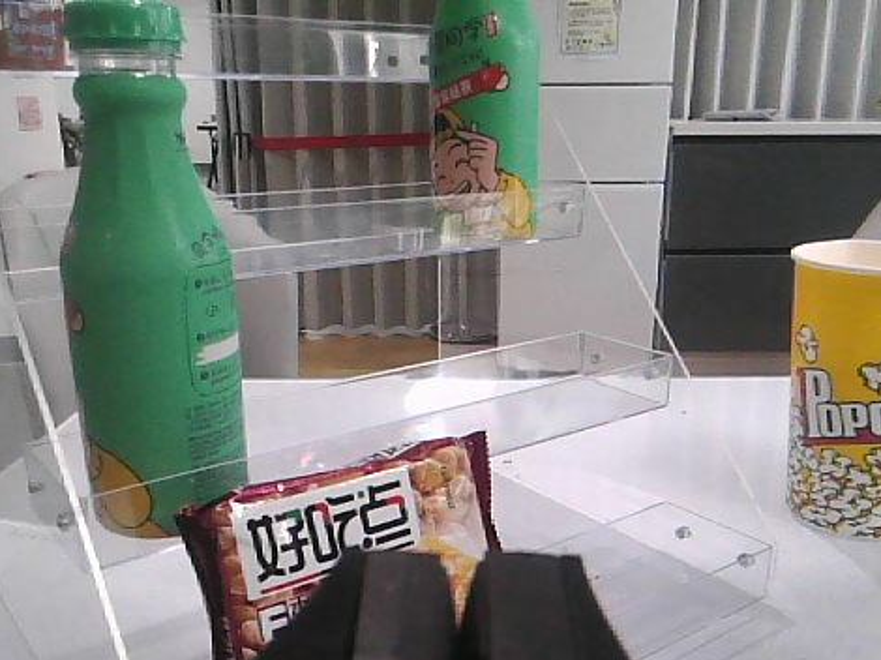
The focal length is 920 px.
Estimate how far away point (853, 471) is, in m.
0.582
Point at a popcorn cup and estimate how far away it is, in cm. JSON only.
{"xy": [859, 426], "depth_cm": 57.0}
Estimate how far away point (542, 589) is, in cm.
10.3
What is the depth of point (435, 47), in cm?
52.1
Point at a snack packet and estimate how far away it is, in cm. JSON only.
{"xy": [263, 542], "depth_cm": 34.9}
